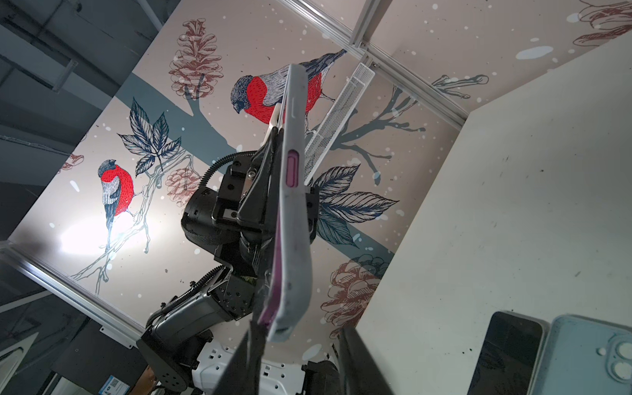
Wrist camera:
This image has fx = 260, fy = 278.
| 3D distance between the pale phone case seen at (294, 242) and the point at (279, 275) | 1.2 centimeters |
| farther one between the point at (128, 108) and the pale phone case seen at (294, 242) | the point at (128, 108) |
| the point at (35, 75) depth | 172.8 centimeters |
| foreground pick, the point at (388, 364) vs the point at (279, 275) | the point at (279, 275) |
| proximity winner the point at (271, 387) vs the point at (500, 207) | the point at (271, 387) |
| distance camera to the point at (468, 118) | 80.3 centimeters |
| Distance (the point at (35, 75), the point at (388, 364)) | 274.1 centimeters |
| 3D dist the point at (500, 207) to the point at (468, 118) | 40.5 centimeters |
